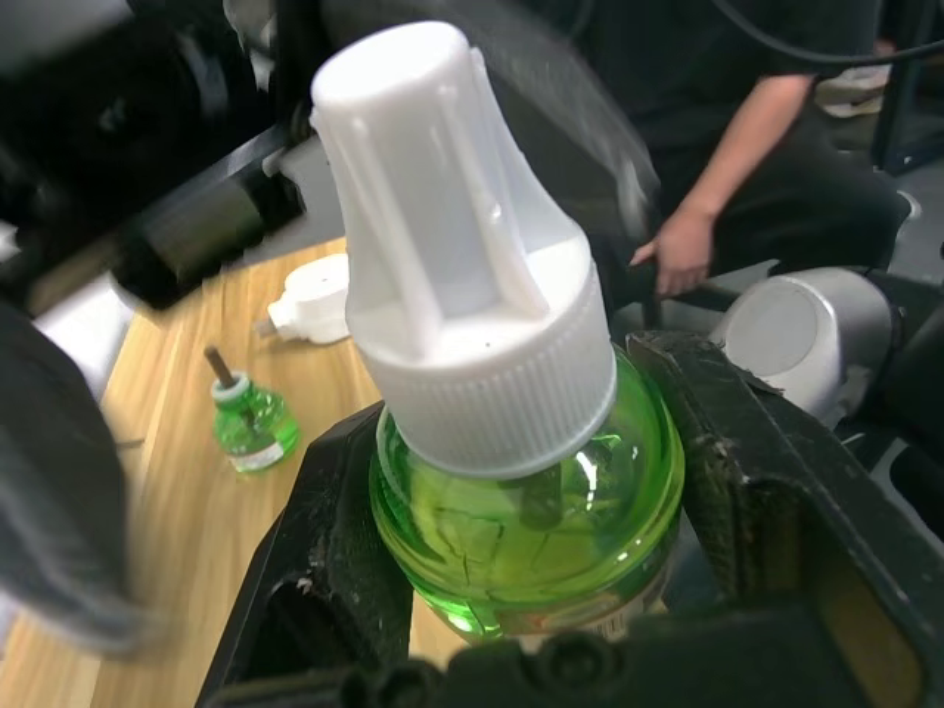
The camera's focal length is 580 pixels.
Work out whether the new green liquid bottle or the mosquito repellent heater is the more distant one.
mosquito repellent heater

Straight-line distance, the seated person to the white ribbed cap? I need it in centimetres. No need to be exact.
98

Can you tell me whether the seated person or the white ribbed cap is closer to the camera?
white ribbed cap

